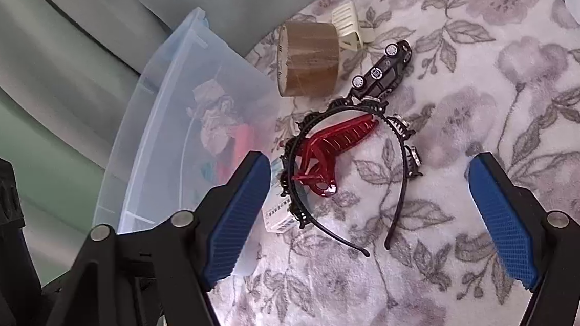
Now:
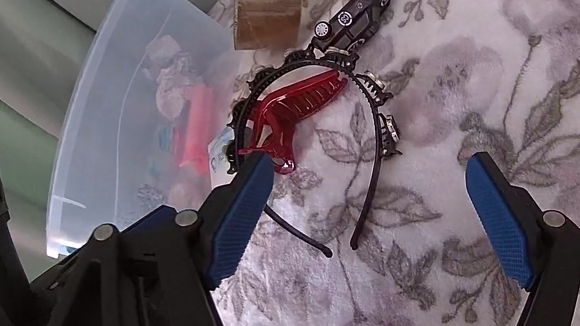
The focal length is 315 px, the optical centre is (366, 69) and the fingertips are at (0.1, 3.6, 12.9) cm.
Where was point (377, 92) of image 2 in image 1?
[403, 129]
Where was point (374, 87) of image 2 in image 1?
[401, 126]
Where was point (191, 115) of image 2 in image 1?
[235, 150]
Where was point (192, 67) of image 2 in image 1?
[233, 108]
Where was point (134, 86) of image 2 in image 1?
[193, 128]
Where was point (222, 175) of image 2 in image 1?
[276, 198]
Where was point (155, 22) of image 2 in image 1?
[208, 71]
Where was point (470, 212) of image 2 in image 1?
[474, 214]
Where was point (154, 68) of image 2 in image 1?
[198, 108]
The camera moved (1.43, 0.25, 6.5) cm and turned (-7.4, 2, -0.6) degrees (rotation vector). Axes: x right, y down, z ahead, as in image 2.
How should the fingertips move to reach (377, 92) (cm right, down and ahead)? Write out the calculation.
Match in image 1: (403, 129)
Lens distortion: small
With the camera's turn undone = (403, 129) rotated by (7.4, -2, 0.6) degrees = (391, 88)
Shift in x = 391 - 377 = 14 px
Pixels from centre = 391 - 366 = 25 px
Depth = (focal length * move right - pixels from centre * move ahead) / shift = (315 * 1.43 - 25 * 6.5) / 14 = (450.45 - 162.5) / 14 = 287.95 / 14 = 20.6 cm
Right of the camera = (x - centre x) * depth / focal length = (377 - 366) * 20.6 / 315 = 0.7 cm
Down from the camera = (y - centre y) * depth / focal length = (92 - 69) * 20.6 / 315 = 1.5 cm
Offset = (right, down, depth) - fingertips = (0.7, 1.5, 20.6) - (0.1, 3.6, 12.9) = (0.6, -2.1, 7.7) cm
Would closing now pinch that exact spot? no
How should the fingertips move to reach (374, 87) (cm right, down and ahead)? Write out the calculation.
Match in image 1: (401, 126)
Lens distortion: small
With the camera's turn undone = (401, 126) rotated by (7.4, -2, 0.6) degrees = (389, 85)
Shift in x = 389 - 374 = 15 px
Pixels from centre = 389 - 366 = 23 px
Depth = (focal length * move right - pixels from centre * move ahead) / shift = (315 * 1.43 - 23 * 6.5) / 15 = (450.45 - 149.5) / 15 = 300.95 / 15 = 20.1 cm
Right of the camera = (x - centre x) * depth / focal length = (374 - 366) * 20.1 / 315 = 0.5 cm
Down from the camera = (y - centre y) * depth / focal length = (87 - 69) * 20.1 / 315 = 1.1 cm
Offset = (right, down, depth) - fingertips = (0.5, 1.1, 20.1) - (0.1, 3.6, 12.9) = (0.4, -2.5, 7.2) cm
Would closing now pinch that exact spot? no
